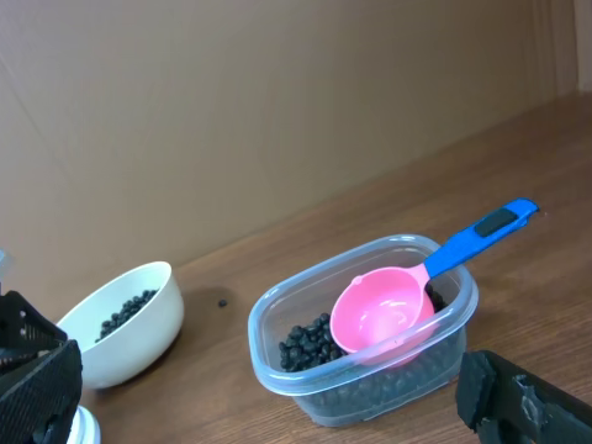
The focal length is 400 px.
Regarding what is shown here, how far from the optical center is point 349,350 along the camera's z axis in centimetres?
27.8

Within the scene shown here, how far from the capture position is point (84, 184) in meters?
0.57

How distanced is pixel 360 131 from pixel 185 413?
1.467 feet

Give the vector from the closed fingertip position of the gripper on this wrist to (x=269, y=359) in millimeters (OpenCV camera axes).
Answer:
(-15, 67, 199)

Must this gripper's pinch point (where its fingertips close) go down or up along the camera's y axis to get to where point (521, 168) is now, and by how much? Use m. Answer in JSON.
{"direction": "up", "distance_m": 0.101}

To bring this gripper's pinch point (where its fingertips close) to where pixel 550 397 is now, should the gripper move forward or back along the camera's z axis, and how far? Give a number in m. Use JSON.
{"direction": "back", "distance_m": 0.023}

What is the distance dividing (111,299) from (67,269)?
0.516ft

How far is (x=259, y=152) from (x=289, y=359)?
14.01 inches

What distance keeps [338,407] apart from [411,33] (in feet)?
1.67

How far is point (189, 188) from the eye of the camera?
1.952ft

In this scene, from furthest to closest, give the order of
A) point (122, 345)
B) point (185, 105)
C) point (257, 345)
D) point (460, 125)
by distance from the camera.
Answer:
point (460, 125), point (185, 105), point (122, 345), point (257, 345)

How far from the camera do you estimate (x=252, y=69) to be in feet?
1.80

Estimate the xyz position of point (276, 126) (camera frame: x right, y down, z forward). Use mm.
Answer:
(-29, -140, 584)

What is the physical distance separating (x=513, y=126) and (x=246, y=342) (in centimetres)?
51.1

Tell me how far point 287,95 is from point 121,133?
0.24 m

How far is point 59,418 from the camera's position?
8.3cm

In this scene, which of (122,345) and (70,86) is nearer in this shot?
(122,345)

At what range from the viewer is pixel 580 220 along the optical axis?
15.18 inches

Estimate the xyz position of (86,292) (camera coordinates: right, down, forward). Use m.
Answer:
(-0.339, 0.115, 0.629)

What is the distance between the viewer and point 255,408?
33.0 centimetres

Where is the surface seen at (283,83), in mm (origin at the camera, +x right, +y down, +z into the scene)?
(-19, -196, 563)

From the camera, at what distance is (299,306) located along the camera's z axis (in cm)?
34.2

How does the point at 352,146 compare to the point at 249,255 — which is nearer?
the point at 249,255

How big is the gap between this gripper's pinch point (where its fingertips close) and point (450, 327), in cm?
18.4

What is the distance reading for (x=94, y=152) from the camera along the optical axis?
0.55 m

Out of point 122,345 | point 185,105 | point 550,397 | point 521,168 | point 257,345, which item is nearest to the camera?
point 550,397
